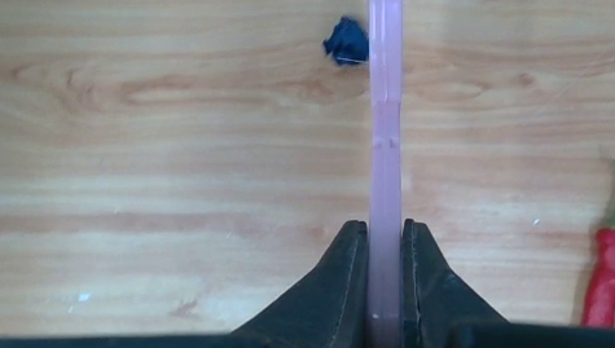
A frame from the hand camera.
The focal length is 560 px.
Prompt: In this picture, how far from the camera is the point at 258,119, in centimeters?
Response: It's 40.6 centimeters away.

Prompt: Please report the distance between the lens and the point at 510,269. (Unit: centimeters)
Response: Approximately 38.1 centimeters.

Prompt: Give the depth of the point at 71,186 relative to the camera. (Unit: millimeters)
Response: Somewhere near 427 millimeters.

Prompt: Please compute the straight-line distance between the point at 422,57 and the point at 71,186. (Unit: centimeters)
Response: Straight line: 27.0 centimeters.

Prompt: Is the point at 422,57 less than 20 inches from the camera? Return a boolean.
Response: true

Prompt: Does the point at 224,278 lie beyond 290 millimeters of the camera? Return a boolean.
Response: true

